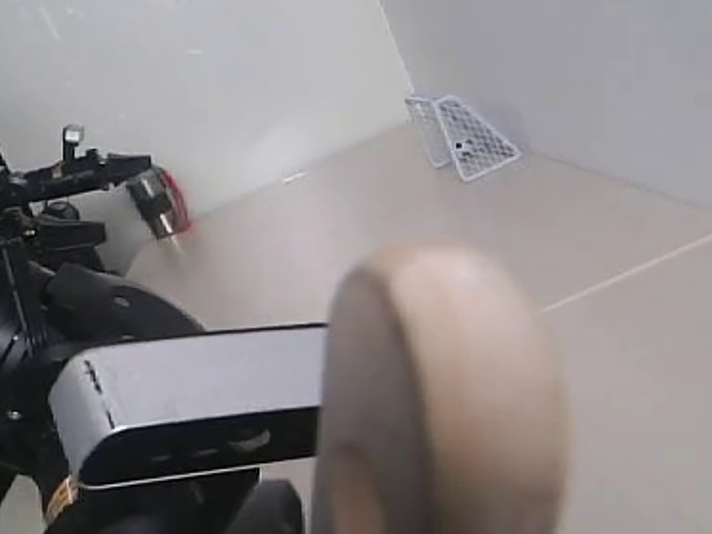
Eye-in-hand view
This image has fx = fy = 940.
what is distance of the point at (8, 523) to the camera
Depth: 32.8 inches.
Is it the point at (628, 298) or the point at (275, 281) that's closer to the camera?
The point at (628, 298) is in front.
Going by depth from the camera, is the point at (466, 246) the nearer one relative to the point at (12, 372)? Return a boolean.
False
